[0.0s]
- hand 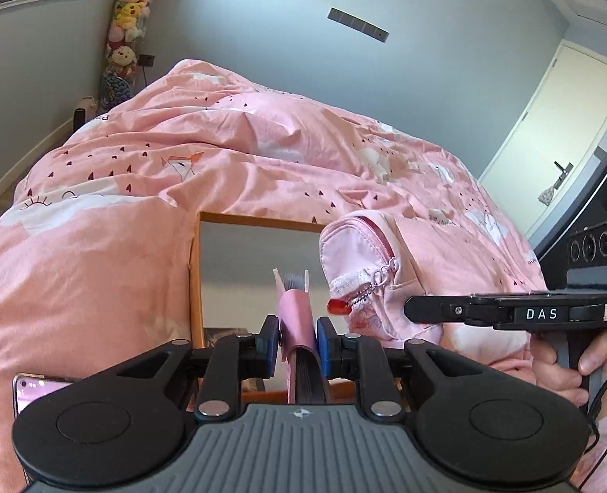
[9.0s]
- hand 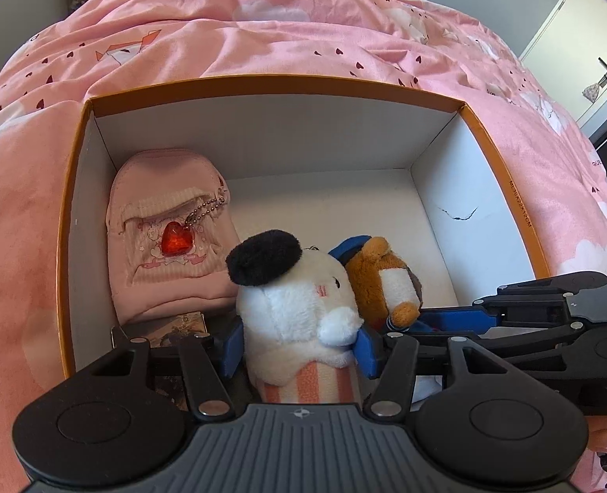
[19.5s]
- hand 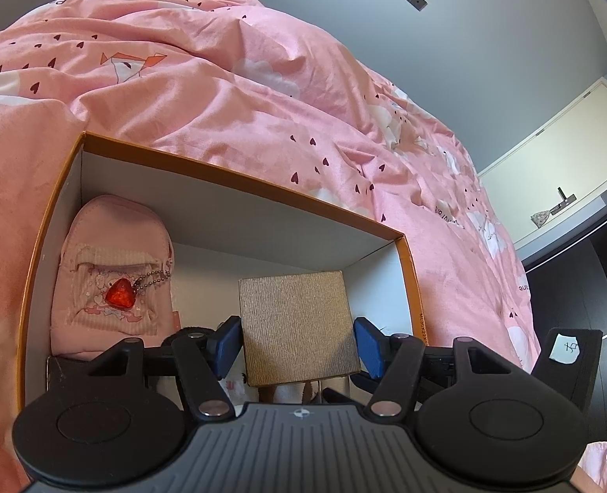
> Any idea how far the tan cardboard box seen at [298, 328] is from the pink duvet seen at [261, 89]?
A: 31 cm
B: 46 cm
B
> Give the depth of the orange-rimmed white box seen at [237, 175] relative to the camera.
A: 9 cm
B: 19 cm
B
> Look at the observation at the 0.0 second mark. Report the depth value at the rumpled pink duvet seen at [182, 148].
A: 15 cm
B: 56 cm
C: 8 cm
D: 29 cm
B
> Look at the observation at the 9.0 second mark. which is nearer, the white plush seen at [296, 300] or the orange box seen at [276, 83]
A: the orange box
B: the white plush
B
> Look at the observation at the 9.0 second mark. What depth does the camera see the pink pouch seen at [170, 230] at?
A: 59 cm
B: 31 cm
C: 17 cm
C
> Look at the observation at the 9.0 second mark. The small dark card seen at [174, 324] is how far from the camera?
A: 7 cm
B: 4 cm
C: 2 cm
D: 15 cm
D
